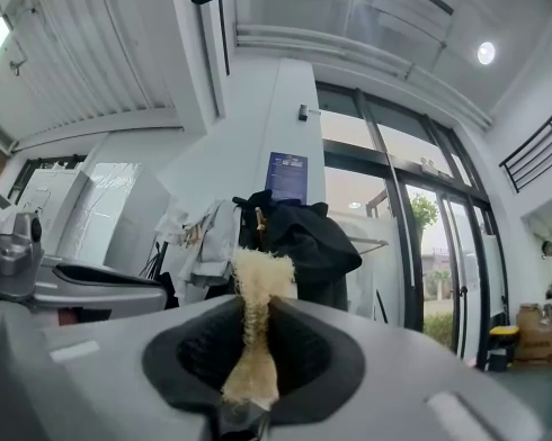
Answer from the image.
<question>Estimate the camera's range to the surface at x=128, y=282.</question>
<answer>0.117 metres</answer>
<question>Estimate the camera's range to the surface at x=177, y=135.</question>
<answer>1.332 metres</answer>
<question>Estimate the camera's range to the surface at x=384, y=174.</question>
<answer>1.908 metres</answer>
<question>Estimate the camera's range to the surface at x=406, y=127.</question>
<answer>2.592 metres</answer>
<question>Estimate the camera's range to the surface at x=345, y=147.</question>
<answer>1.835 metres</answer>
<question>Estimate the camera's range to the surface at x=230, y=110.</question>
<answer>1.525 metres</answer>
